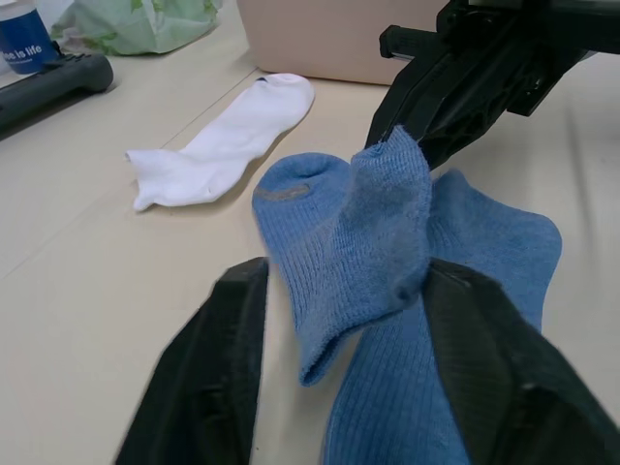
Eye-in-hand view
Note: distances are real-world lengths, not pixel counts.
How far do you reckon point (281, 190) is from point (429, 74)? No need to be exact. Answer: 14cm.
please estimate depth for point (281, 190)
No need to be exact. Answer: 26cm.
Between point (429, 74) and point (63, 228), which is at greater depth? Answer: Point (63, 228).
